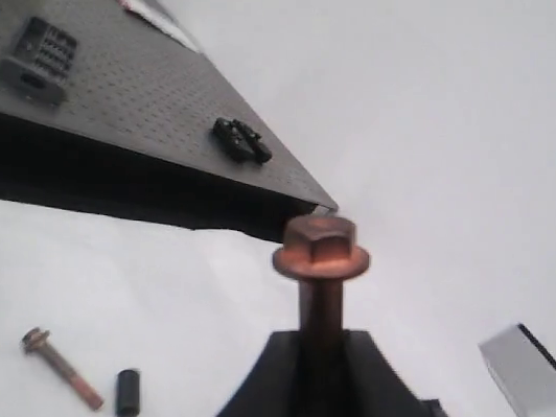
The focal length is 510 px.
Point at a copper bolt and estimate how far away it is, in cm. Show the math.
Location: (35, 342)
Endpoints: (26, 333), (97, 392)
Span in pixels = sqrt((97 - 26)^2 + (392 - 333)^2) = 92 px
True span ≈ 6.5 cm
Depth = focal length * true span / span in pixels = 510 * 6.5 / 92 = 36.0 cm
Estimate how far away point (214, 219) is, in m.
0.762
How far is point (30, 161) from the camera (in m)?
0.534
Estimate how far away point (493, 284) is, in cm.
79.2
